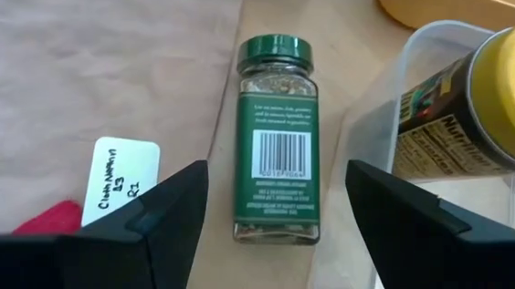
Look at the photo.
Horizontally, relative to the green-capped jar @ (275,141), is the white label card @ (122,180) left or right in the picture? Left
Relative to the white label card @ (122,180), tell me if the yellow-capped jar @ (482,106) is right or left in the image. Right
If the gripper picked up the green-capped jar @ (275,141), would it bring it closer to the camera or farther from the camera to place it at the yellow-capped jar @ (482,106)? Closer
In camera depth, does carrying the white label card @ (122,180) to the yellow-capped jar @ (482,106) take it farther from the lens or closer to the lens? Closer
